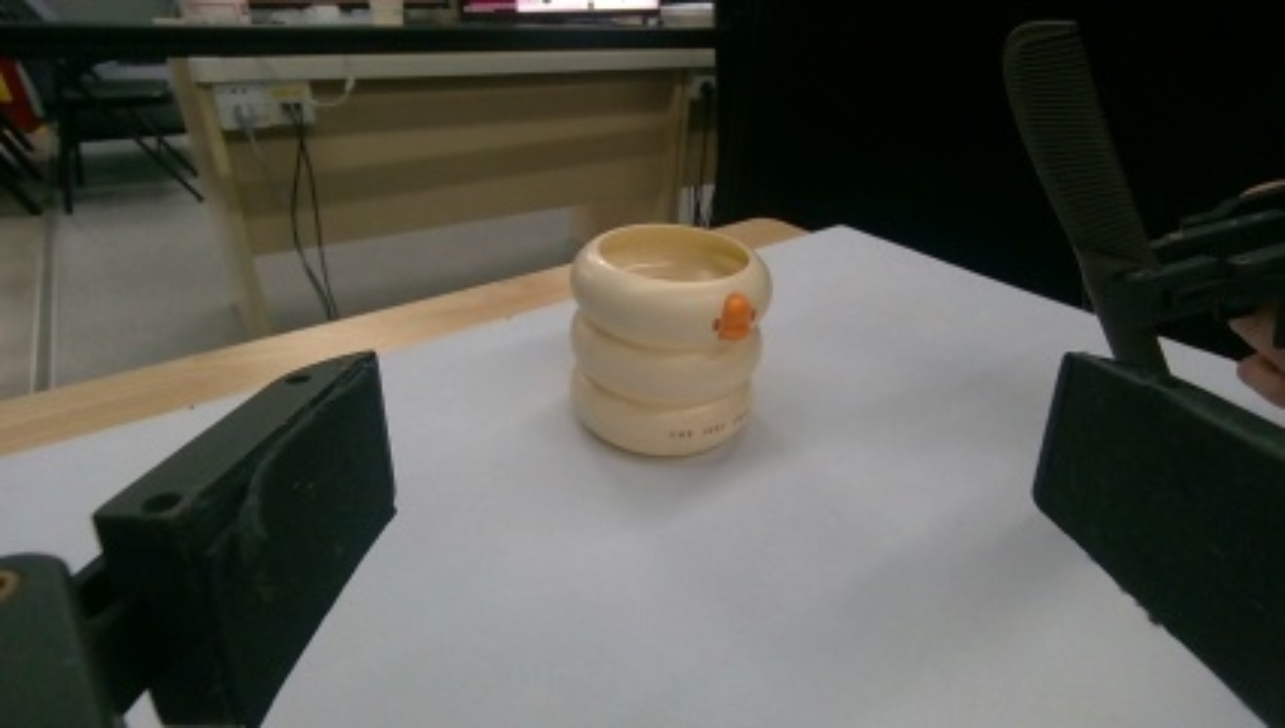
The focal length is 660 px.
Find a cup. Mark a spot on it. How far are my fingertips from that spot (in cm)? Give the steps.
Where the fingertips would meet: pixel (700, 375), depth ≈ 11.2 cm
Cup: pixel (671, 359), depth ≈ 31.6 cm
Forward = object depth - fingertip depth = 31.6 - 11.2 = 20.4 cm
Right of the fingertips ≈ 0.4 cm
Down from the fingertips ≈ -0.4 cm
Distance = √(forward² + right² + down²) = √(20.4² + 0.4² + (-0.4)²) = 20.4 cm
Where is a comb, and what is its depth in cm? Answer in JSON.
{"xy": [1080, 168], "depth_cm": 27.0}
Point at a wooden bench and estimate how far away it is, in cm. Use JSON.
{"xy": [437, 138], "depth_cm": 154.4}
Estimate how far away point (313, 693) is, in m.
0.23
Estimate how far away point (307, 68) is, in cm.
131.7
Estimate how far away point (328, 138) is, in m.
1.40
